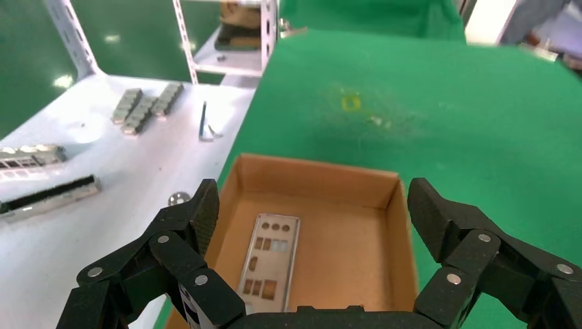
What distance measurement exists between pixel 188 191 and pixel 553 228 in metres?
0.494

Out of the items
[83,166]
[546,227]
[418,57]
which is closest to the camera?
[546,227]

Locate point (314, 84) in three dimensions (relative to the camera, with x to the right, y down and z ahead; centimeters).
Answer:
(4.1, -14.9, 53.3)

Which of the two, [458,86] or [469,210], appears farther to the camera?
[458,86]

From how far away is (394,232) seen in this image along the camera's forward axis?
1.021 feet

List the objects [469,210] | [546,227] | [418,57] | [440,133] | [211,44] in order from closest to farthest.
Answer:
[469,210]
[546,227]
[440,133]
[418,57]
[211,44]

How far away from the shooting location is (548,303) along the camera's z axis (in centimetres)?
8.8

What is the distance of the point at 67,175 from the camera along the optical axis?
20.76 inches

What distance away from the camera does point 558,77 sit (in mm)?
565

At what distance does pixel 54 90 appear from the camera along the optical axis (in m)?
0.669

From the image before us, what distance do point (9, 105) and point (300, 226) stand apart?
65.5 cm

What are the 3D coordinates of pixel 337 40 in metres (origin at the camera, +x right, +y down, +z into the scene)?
(0.102, -0.286, 0.664)

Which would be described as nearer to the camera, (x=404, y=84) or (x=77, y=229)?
(x=77, y=229)

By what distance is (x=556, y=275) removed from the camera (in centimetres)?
8.9

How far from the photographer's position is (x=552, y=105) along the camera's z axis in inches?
19.78

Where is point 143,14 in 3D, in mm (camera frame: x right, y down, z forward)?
(-652, -678, 1305)

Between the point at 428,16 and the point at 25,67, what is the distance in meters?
1.175

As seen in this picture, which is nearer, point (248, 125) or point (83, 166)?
point (248, 125)

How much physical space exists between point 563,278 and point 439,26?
1.200m

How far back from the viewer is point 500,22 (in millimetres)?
1451

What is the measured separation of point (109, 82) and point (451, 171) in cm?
78.1

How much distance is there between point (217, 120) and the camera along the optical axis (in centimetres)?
62.3

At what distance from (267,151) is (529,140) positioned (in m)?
0.389
